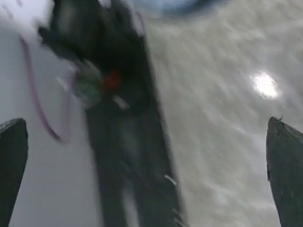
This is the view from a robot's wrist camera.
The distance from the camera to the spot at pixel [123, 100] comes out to 581mm.
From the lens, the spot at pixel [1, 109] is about 778mm away.
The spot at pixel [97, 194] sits 573mm from the camera.
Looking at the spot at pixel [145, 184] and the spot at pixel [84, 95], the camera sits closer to the spot at pixel [145, 184].
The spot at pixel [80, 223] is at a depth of 582mm.
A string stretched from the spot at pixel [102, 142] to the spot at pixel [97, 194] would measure 72mm.
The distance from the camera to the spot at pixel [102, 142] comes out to 589mm.
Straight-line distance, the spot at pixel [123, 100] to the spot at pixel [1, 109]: 312mm.
